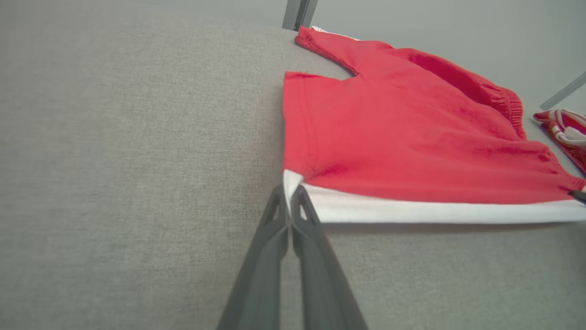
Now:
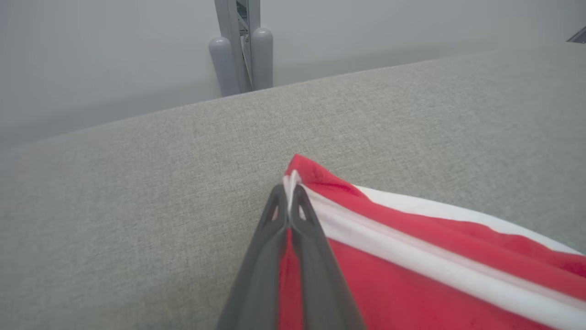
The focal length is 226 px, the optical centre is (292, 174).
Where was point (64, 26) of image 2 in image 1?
out of view
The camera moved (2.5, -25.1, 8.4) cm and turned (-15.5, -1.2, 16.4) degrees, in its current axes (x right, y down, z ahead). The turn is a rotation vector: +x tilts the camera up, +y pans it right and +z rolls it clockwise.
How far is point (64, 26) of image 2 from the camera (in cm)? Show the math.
Match in image 1: out of view, so can't triangulate
Depth: about 26.6 cm
